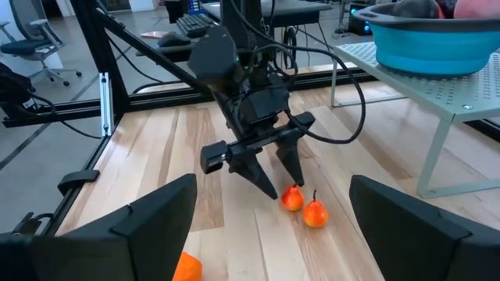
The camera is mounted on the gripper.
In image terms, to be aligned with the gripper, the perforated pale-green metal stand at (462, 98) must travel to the left.
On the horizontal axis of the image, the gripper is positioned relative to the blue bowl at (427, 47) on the left.
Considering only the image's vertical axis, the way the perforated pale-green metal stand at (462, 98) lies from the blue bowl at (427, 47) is down.
